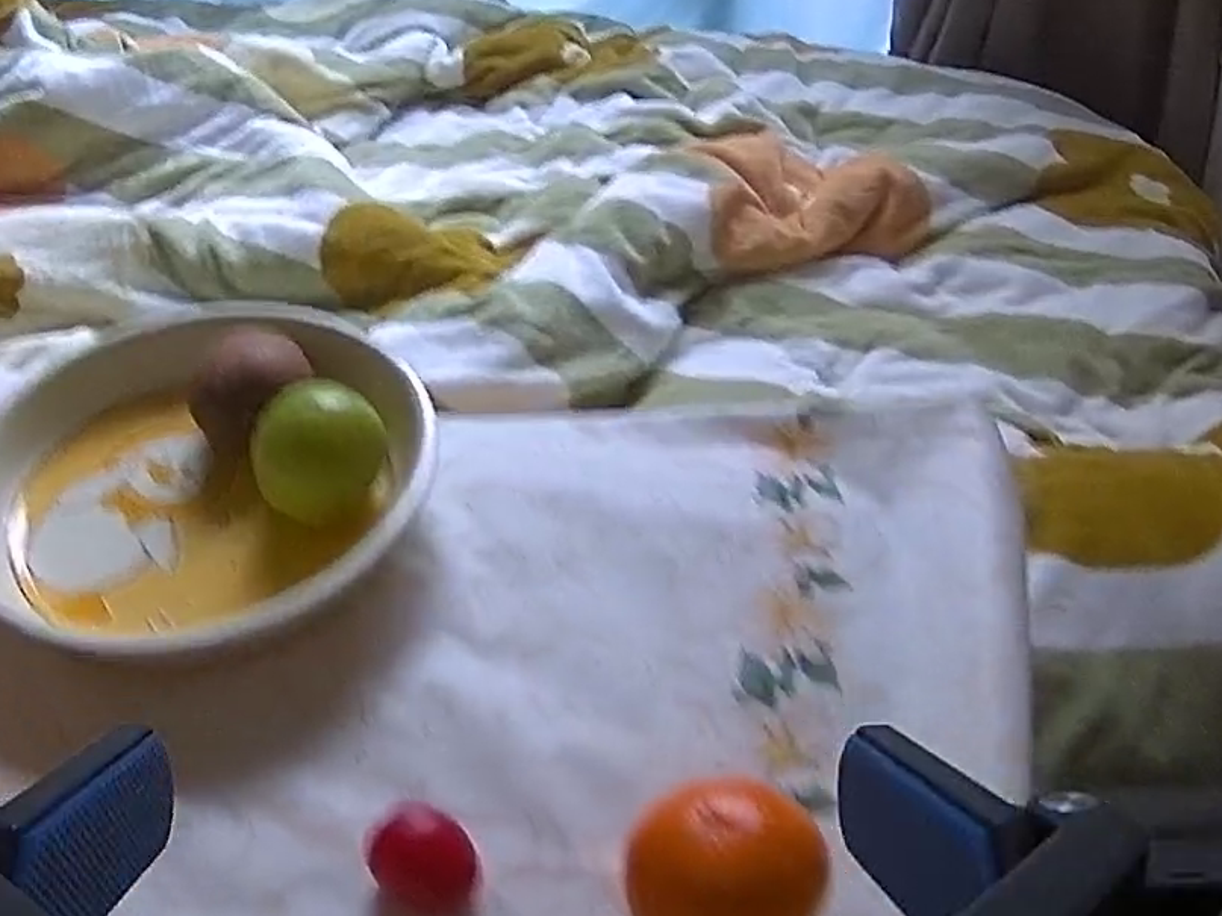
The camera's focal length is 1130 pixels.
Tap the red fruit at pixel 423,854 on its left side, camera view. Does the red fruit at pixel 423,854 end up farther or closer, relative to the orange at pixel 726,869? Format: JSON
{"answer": "closer"}
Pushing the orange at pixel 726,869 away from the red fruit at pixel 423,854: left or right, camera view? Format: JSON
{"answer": "right"}
